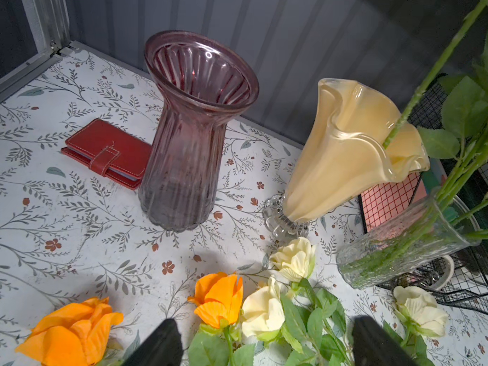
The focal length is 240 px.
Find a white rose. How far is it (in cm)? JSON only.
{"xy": [417, 304], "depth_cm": 39.1}
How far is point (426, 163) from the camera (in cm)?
26.4
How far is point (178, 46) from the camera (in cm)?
21.5
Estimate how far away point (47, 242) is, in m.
0.271
